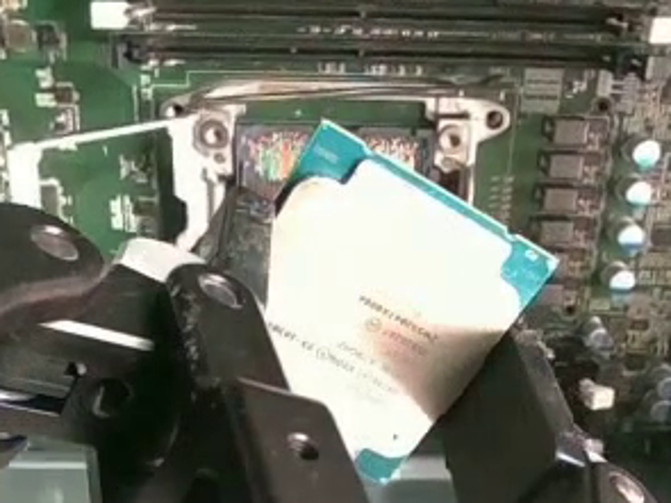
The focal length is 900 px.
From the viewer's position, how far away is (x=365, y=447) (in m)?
0.155

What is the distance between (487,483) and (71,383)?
0.065m

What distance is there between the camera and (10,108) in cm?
27.2

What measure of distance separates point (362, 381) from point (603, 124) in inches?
6.34

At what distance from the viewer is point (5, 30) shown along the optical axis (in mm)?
264

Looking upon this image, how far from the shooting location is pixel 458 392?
0.152 meters

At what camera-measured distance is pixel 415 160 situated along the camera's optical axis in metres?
0.278

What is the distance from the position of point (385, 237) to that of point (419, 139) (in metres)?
0.138

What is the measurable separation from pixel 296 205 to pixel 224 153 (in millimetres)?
139

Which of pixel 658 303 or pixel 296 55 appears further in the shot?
pixel 658 303

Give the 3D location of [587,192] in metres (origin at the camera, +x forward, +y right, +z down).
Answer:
(0.286, 0.079, -0.018)

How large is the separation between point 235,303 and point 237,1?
166mm

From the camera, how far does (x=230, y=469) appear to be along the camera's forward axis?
8.2 centimetres

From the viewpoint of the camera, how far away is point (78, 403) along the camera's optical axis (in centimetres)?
10.3

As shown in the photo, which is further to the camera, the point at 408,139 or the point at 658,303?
the point at 658,303

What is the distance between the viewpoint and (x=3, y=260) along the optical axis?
0.316 feet

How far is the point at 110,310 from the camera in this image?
10.8 centimetres

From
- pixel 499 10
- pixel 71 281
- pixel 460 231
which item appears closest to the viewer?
pixel 71 281

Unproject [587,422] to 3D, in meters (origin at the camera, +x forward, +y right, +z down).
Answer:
(0.299, 0.085, 0.057)

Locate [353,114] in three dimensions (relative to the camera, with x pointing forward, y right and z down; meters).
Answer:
(0.275, 0.005, -0.040)

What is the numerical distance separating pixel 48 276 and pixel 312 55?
0.593 ft

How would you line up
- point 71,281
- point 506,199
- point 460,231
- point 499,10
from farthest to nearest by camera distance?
point 506,199
point 499,10
point 460,231
point 71,281

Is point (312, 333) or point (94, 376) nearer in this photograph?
point (94, 376)
